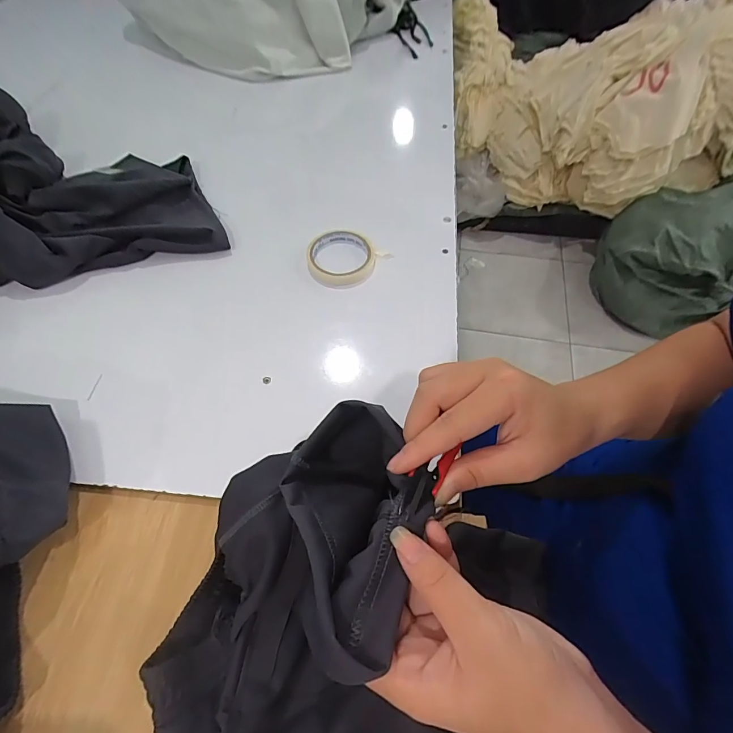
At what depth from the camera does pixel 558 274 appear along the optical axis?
1599mm

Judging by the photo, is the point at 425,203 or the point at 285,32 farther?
the point at 425,203

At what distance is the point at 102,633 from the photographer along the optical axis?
33.9 cm

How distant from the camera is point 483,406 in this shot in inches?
8.98

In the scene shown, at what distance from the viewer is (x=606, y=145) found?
1302 millimetres

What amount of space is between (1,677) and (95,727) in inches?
3.46

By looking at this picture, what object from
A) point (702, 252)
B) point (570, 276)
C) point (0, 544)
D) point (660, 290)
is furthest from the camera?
point (570, 276)

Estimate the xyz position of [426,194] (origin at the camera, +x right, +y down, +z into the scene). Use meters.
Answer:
(0.209, -0.600, 1.406)

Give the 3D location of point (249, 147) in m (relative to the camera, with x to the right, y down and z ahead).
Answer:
(-0.295, -0.552, 1.014)

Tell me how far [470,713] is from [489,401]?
0.145 meters

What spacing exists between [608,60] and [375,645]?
5.602 ft

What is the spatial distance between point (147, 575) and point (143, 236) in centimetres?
42.5

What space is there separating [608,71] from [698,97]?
0.879ft

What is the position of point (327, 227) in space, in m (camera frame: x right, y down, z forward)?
(-0.134, -0.475, 1.375)

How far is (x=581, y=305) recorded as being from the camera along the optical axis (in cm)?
150.9

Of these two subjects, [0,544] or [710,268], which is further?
[710,268]

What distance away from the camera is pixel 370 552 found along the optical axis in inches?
8.25

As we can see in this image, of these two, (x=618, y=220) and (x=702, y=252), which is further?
(x=618, y=220)

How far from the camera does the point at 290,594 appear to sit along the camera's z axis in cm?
30.1

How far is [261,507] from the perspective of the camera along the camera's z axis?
28.2 centimetres

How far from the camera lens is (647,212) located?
132.3 centimetres

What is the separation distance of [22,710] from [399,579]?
34.4cm

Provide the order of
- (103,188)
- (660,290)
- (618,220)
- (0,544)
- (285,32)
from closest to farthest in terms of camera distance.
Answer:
(0,544)
(103,188)
(285,32)
(660,290)
(618,220)
